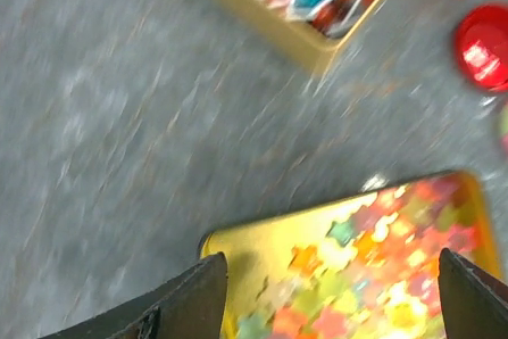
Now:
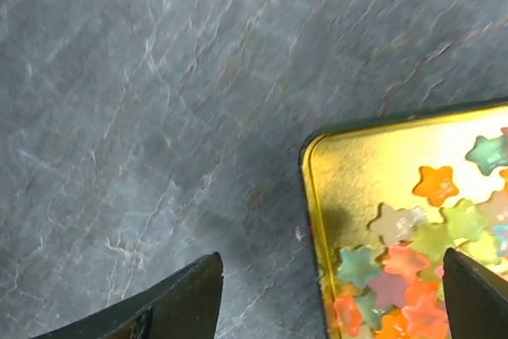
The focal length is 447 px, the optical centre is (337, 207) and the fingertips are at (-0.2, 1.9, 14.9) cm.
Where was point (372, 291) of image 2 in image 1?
out of view
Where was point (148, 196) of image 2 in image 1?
[66, 293]
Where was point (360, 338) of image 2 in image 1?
out of view
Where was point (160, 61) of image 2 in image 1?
[75, 181]
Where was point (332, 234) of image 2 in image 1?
[231, 306]
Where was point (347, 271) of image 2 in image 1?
[243, 335]
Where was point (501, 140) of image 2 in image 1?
[349, 223]
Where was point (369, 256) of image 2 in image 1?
[261, 321]
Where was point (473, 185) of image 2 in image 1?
[333, 257]
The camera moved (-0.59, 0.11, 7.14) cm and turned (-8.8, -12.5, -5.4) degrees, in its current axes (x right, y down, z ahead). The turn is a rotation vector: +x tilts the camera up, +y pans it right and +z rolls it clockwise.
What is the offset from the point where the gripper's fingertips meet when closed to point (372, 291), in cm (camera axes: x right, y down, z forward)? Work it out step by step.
Same point in image 1: out of view, so can't triangulate
Estimated depth ≈ 22.4 cm
Right of the camera = (x - centre x) * depth / focal length = (372 - 337) * 22.4 / 447 = 1.8 cm
Down from the camera = (y - centre y) * depth / focal length = (291 - 207) * 22.4 / 447 = 4.2 cm
From the fingertips = (right, down, depth) - fingertips = (1.8, 4.2, 22.4) - (-0.2, 1.9, 14.9) = (2.0, 2.3, 7.5) cm
Would the fingertips close on that exact spot? no
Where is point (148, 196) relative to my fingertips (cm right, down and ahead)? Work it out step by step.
Same point in image 1: (66, 293)
Lens distortion: small
Without the rotation = (66, 293) rotated by (8.8, 12.5, 5.4) degrees = (185, 200)
Disparity in x = 185 - 148 = 37 px
Pixels from centre = 185 - 337 = -152 px
Depth = (focal length * move right - pixels from centre * move ahead) / disparity = (447 * (-0.59) - (-152) * 7.14) / 37 = (-263.73 - (-1085.28)) / 37 = 821.55 / 37 = 22.2 cm
Right of the camera = (x - centre x) * depth / focal length = (148 - 337) * 22.2 / 447 = -9.4 cm
Down from the camera = (y - centre y) * depth / focal length = (196 - 207) * 22.2 / 447 = -0.5 cm
From the fingertips = (right, down, depth) - fingertips = (-9.4, -0.5, 22.2) - (-0.2, 1.9, 14.9) = (-9.2, -2.4, 7.3) cm
Would the fingertips close on that exact spot? no
